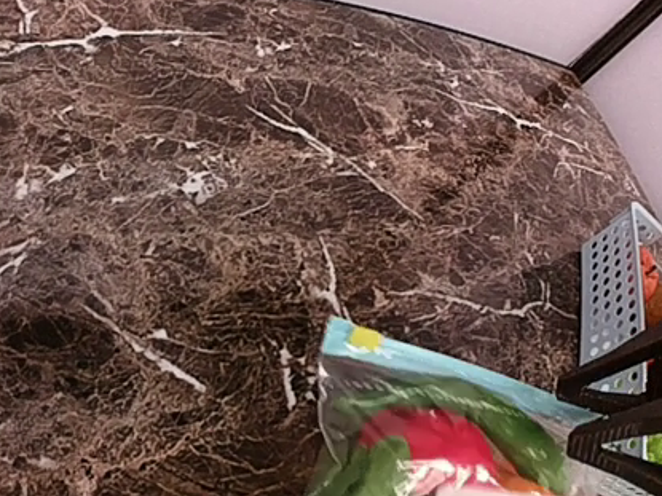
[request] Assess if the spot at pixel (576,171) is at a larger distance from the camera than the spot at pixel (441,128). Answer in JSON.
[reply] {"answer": true}
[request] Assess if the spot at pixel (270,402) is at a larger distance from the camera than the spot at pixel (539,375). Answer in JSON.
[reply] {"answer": false}
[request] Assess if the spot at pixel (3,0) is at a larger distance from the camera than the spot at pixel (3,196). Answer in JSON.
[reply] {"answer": true}
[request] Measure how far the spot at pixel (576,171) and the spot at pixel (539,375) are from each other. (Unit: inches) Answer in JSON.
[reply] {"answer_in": 12.9}
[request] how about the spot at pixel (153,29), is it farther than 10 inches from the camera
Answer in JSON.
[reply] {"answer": true}
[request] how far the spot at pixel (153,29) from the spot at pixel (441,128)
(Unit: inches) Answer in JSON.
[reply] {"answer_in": 11.4}
